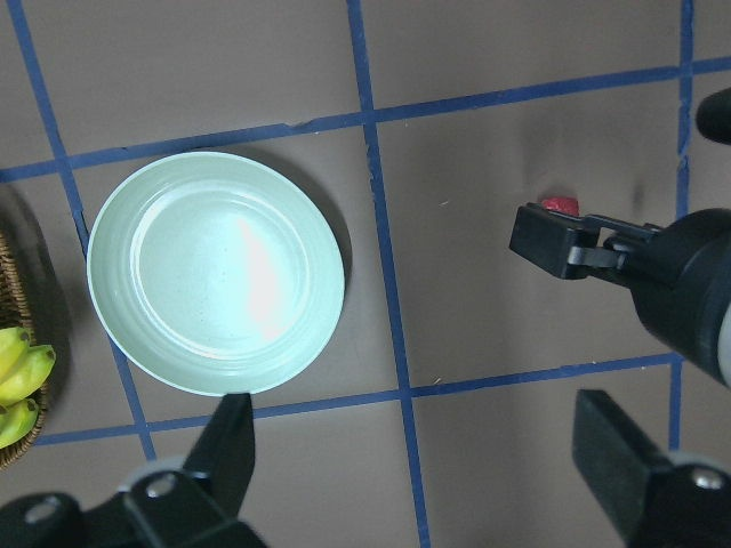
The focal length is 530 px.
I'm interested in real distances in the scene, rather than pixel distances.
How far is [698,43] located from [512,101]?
0.14 m

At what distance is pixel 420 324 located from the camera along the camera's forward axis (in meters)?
0.46

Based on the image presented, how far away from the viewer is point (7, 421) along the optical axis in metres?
0.40

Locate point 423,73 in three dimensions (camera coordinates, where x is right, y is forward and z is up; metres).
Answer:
(0.036, 0.396, 0.148)

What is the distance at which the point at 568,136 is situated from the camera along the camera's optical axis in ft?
1.35

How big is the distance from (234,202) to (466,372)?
0.24 meters

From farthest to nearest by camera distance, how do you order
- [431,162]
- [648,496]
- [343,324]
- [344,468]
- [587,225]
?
[344,468] > [343,324] > [431,162] > [587,225] > [648,496]

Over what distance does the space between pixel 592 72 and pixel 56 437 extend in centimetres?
55.0

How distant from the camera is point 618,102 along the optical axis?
404 millimetres

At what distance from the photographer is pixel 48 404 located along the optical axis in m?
0.44

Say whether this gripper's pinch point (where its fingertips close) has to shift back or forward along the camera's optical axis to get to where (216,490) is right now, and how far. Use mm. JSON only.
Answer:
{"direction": "back", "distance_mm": 48}

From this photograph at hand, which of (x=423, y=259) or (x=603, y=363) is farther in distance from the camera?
(x=603, y=363)

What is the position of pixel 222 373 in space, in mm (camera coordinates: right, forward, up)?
(-129, 450, -86)

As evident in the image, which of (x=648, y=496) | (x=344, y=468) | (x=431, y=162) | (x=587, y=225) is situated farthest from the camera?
(x=344, y=468)

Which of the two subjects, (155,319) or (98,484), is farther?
(98,484)

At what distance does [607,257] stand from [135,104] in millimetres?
346

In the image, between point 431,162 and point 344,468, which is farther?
point 344,468

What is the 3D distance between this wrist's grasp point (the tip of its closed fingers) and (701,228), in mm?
162

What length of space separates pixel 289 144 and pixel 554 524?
433mm

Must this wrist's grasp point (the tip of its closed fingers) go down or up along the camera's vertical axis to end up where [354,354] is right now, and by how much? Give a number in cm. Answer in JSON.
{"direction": "down", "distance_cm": 3.2}

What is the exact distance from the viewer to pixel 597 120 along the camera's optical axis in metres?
0.41

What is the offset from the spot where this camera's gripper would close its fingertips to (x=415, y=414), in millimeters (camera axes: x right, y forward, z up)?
(25, 321, -90)

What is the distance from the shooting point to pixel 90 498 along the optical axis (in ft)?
1.65

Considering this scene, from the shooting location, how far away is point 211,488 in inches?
4.31

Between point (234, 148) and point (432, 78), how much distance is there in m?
0.16

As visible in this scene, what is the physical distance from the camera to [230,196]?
0.41 m

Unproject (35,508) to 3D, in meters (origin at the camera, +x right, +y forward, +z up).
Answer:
(-0.058, 0.091, -0.040)
